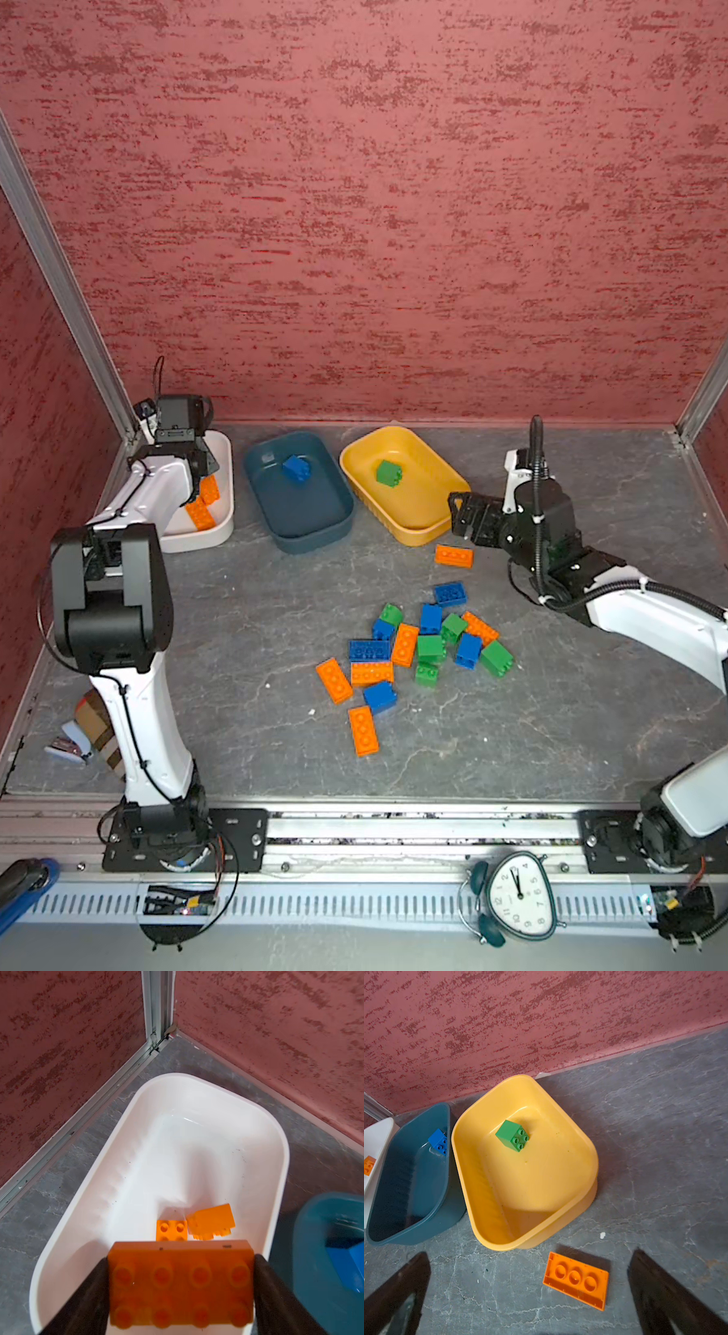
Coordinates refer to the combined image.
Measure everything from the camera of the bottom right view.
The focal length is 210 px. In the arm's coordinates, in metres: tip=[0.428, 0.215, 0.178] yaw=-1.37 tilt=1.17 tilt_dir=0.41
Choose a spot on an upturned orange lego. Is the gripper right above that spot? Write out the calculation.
Upturned orange lego: at (575, 1281)
Where the gripper would land: (595, 1290)
Error right in the image ≈ -0.019 m
Error up in the image ≈ 0.008 m
Image right, in the arm's axes = (cos(yaw), sin(yaw)) = (cos(-1.37), sin(-1.37)) = (0.199, -0.980)
Image up, in the arm's axes = (-sin(yaw), cos(yaw)) = (0.980, 0.199)
Move = error right × image right + error up × image up = -0.019 × (0.199, -0.980) + 0.008 × (0.980, 0.199) = (0.004, 0.020) m
Goal = tip + move = (0.428, 0.215) + (0.004, 0.020) = (0.432, 0.235) m
Distance to move = √(0.004² + 0.020²) = 0.02040 m
Lined up (within 0.02 m)? 0.02040 ≥ 0.02, so no
